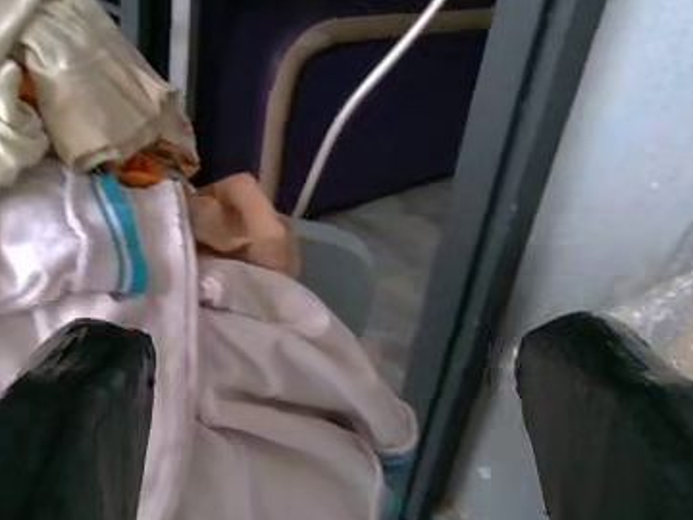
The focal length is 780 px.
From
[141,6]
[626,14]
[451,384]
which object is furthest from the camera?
[141,6]

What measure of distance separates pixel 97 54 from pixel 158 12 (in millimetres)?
1010

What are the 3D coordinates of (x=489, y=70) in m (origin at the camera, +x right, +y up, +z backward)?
(0.139, 0.185, -0.797)

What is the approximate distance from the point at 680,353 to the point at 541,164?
629mm

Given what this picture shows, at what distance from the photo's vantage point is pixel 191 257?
0.34m

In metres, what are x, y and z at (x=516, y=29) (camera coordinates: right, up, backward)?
(0.158, 0.215, -0.765)

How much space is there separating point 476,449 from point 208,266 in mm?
732

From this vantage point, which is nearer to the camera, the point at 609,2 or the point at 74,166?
the point at 74,166

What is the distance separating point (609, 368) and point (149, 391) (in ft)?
0.19

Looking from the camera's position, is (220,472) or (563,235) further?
(563,235)

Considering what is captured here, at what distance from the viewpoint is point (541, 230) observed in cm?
86.9

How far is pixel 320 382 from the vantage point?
37.7 cm

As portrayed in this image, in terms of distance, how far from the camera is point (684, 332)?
0.22 meters

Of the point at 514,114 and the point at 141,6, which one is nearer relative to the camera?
the point at 514,114

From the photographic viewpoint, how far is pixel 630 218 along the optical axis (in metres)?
0.80

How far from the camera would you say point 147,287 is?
32.0 centimetres

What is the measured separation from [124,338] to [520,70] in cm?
73.1

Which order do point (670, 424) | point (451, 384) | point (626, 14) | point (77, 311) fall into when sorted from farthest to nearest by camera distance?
point (451, 384)
point (626, 14)
point (77, 311)
point (670, 424)

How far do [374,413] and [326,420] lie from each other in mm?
28

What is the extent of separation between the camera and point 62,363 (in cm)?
8.2

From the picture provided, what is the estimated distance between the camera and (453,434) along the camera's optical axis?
1.01 metres

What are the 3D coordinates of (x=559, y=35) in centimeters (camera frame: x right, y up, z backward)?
(19.4, 20.5, -75.3)

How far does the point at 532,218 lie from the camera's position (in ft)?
2.83
